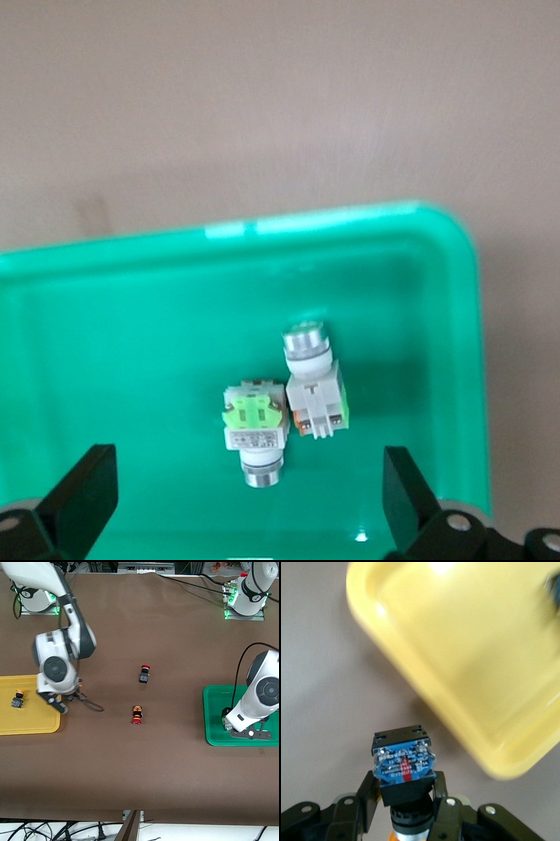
- sensor-to-tray at <80, 351> distance: 325 mm
- true distance pixel <539, 103> to the tray at <80, 351>: 337 mm
- pixel <521, 145> depth (from camera): 262 mm
- pixel <332, 338> z distance from camera: 296 mm
